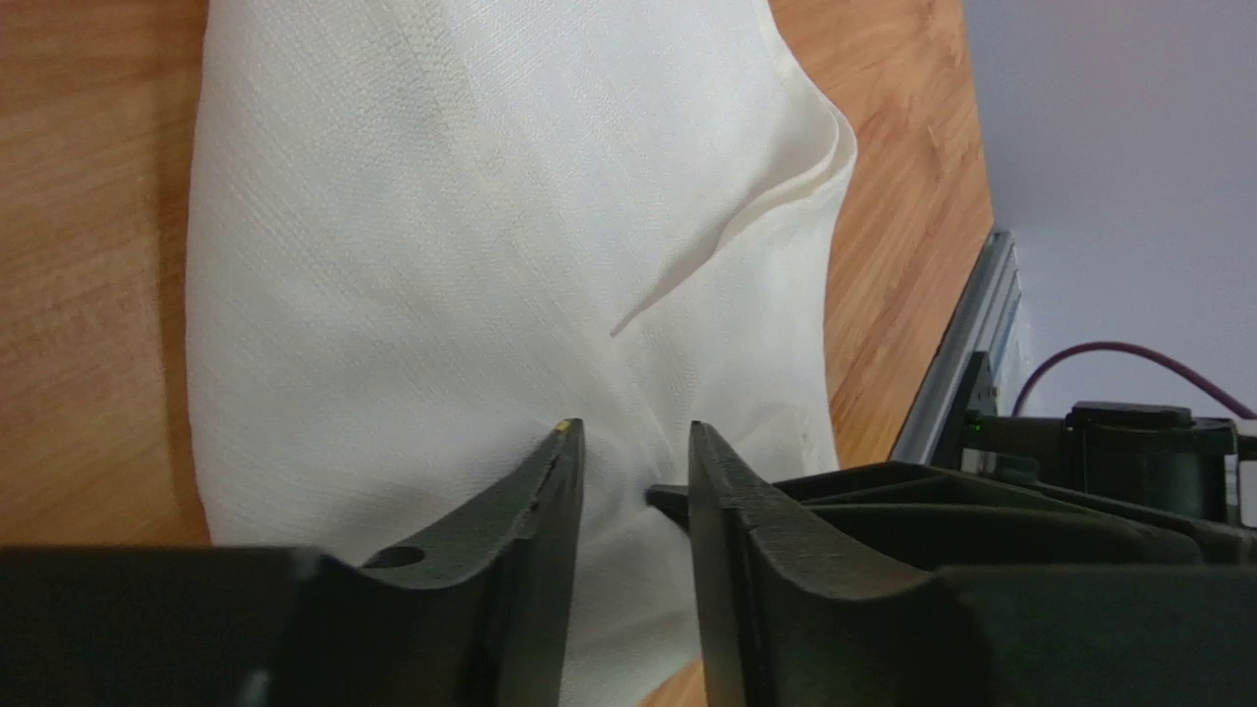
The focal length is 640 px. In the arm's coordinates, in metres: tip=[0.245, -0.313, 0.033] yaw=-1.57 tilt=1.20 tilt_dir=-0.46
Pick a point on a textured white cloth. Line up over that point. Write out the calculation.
Textured white cloth: pixel (521, 183)
Spot straight below the gripper: (571, 439)
Gap right in the image ≈ -0.019 m
Gap up in the image ≈ 0.062 m
Image right, in the arm's axes = (cos(yaw), sin(yaw)) = (cos(-1.57), sin(-1.57)) = (0.001, -1.000)
Image up, in the arm's axes = (-sin(yaw), cos(yaw)) = (1.000, 0.001)
Move = gap right · image right + gap up · image up = -0.019 · (0.001, -1.000) + 0.062 · (1.000, 0.001) = (0.062, 0.019) m
Goal = tip + move = (0.245, -0.313) + (0.062, 0.019) = (0.307, -0.294) m
Length of the move = √(0.062² + 0.019²) = 0.065 m
Lined up before moving (within 0.02 m)? 0.065 ≥ 0.02, so no
